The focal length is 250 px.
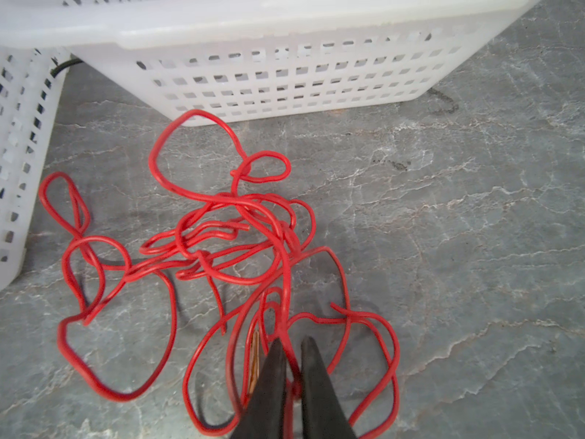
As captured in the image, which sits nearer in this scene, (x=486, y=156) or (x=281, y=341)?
(x=281, y=341)

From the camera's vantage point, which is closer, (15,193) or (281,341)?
(281,341)

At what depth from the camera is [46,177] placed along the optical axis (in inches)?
6.79

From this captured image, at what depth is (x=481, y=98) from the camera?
194 mm

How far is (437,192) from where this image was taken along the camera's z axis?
174 mm

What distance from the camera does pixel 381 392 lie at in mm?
143

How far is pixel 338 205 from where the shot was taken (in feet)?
0.562

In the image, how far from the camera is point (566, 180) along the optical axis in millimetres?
176

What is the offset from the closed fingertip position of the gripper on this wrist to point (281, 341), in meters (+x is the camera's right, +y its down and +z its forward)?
(-0.003, -0.006, -0.006)

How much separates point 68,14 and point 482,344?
0.783 feet

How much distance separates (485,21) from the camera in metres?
0.108

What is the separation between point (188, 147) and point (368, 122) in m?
0.139

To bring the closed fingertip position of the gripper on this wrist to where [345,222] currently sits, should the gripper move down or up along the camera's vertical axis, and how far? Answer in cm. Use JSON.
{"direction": "up", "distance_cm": 4.6}

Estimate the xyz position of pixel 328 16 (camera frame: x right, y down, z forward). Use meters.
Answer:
(0.012, -0.063, 0.079)

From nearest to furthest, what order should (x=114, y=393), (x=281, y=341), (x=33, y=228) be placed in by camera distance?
(x=281, y=341)
(x=114, y=393)
(x=33, y=228)

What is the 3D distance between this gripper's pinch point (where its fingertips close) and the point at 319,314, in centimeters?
6.0

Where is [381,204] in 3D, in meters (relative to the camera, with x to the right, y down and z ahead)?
(0.062, -0.010, 0.171)

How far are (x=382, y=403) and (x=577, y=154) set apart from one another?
0.720ft

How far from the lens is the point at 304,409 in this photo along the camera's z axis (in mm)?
64

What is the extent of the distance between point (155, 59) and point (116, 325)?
0.142m

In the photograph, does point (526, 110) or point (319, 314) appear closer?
point (319, 314)

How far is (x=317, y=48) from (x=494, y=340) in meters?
0.182

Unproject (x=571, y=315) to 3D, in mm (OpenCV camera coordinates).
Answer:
(172, 55, 153)

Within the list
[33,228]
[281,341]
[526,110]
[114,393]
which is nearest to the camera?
[281,341]

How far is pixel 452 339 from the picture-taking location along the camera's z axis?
5.91 inches

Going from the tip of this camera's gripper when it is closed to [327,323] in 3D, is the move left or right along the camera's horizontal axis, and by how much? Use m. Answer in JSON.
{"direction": "right", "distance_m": 0.023}

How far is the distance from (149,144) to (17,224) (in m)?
0.088
